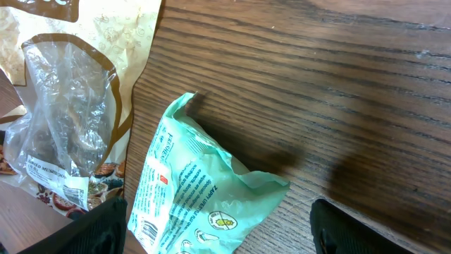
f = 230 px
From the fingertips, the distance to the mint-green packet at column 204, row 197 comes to 0.9cm.
